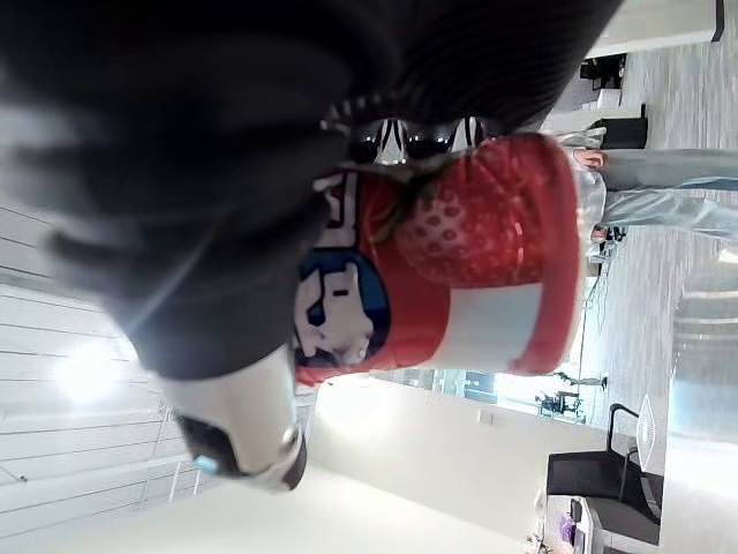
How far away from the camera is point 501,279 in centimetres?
7.8

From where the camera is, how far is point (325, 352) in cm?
8.3

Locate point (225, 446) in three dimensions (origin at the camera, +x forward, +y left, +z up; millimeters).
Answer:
(75, 29, -33)

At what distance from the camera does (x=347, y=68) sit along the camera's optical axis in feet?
0.173

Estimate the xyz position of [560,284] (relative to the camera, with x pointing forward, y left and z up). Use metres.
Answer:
(0.075, -0.044, 0.001)

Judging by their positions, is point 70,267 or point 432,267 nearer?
point 70,267

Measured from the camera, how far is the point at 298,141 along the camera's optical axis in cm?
5.1

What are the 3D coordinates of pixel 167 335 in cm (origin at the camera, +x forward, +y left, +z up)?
(6.1, 3.3, -0.8)

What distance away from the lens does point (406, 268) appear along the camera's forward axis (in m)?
0.081

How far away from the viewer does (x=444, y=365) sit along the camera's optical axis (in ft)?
0.291

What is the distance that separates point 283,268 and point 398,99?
0.145 ft

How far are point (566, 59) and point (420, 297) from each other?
0.180ft

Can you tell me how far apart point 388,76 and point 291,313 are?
4.6 cm

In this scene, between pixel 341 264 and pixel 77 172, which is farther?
pixel 341 264

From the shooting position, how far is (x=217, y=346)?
63 mm

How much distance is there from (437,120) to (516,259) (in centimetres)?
3.6

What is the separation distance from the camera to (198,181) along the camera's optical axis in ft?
0.154

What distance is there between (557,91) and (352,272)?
6.0cm

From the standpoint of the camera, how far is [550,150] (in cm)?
7.6

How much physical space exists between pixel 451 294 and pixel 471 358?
0.058 ft
